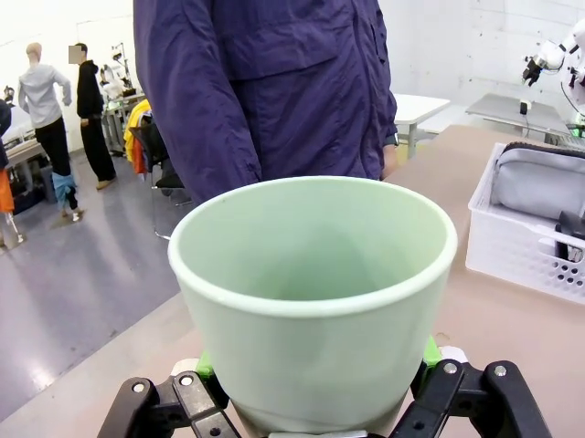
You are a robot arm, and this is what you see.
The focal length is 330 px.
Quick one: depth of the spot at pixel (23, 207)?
Close to 316.2 centimeters.
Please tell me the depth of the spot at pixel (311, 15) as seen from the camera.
The depth is 38.1 centimeters.
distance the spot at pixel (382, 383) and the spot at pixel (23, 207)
Somewhere around 471.1 centimeters.
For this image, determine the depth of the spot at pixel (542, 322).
The depth is 24.6 centimeters.
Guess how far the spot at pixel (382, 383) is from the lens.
Roughly 7.8 centimeters.
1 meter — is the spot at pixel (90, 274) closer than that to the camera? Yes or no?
No
